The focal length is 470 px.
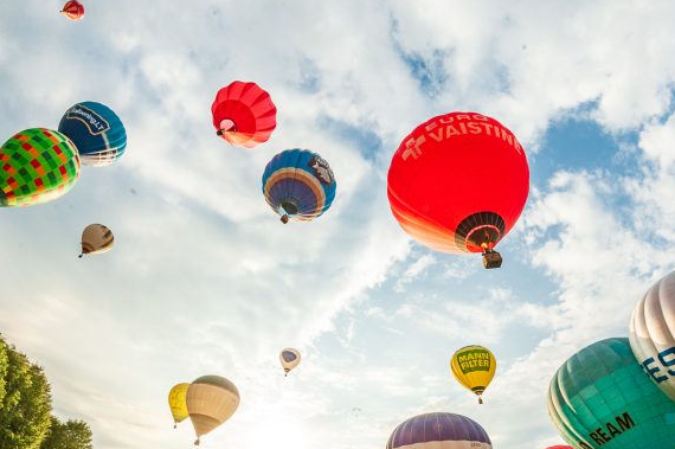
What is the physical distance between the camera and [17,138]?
18065 mm

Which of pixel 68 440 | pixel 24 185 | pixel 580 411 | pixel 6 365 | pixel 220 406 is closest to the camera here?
pixel 24 185

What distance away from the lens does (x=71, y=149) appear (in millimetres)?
19114

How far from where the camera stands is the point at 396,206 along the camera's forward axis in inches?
588

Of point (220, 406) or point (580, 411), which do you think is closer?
point (580, 411)

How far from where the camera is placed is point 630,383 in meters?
20.9

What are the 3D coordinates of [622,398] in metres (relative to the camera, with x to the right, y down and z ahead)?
(13.30, 8.12, 20.80)

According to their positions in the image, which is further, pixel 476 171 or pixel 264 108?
pixel 264 108

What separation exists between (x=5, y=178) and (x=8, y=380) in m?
35.6

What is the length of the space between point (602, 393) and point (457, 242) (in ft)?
46.1

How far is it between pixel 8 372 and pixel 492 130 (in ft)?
157

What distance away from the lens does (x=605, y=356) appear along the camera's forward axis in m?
22.3

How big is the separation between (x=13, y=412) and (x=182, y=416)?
19032 mm

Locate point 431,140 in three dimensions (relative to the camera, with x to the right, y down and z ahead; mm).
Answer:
(2778, -2383, 13823)

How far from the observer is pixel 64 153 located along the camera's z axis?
18.7 meters

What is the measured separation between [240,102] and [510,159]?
12.9 meters

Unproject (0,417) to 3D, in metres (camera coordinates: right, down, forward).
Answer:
(-30.20, 17.54, 42.59)

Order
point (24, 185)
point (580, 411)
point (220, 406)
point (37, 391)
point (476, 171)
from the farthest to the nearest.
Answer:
1. point (37, 391)
2. point (220, 406)
3. point (580, 411)
4. point (24, 185)
5. point (476, 171)

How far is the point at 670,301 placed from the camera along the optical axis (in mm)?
19521

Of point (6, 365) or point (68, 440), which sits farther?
point (68, 440)

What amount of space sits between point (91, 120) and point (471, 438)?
27315mm

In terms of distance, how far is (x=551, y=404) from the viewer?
2422cm

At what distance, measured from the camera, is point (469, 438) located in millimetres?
28352
